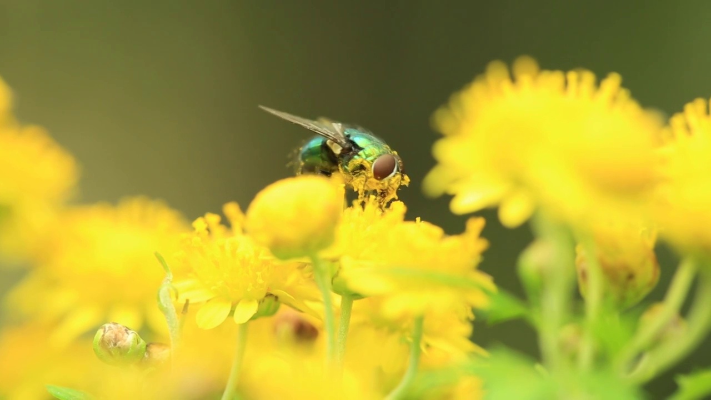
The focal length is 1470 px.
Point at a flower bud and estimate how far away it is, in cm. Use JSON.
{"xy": [296, 215], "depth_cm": 8.5}
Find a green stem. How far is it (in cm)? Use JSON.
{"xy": [555, 290], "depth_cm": 8.2}
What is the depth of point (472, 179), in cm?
9.2
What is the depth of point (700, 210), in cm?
8.2
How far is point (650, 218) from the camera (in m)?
0.080
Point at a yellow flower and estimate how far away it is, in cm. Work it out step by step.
Location: (544, 146)
Edges: (437, 142), (652, 149)
Apparent size = sqrt((652 - 437)^2 + (149 - 142)^2) = 215 px
Physical size: about 1.3 cm
Distance from the camera = focal length * physical size / apparent size = 1470 * 1.3 / 215 = 8.9 cm
